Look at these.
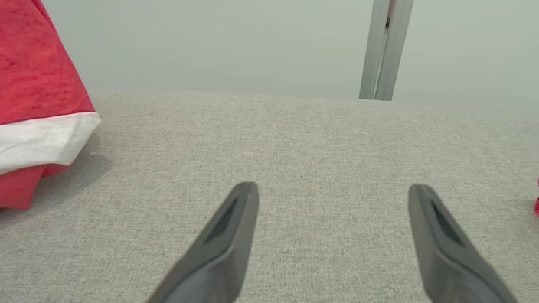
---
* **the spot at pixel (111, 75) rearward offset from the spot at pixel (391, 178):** 49.7 cm
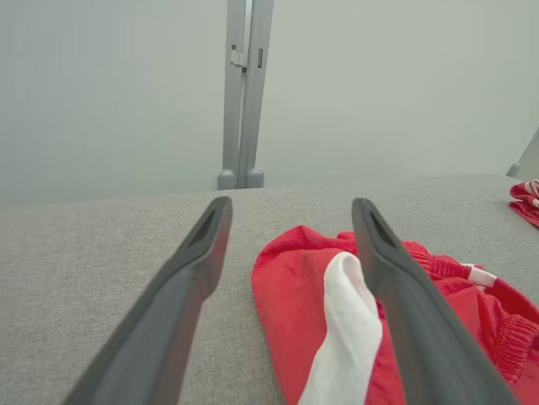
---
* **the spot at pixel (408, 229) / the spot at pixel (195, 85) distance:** 45.4 cm
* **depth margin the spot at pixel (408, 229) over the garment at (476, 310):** 15.4 cm
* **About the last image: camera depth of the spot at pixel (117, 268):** 25.9 cm
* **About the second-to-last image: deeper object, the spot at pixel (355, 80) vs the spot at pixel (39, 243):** the spot at pixel (355, 80)
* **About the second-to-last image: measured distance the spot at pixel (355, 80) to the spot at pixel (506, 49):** 33.1 cm
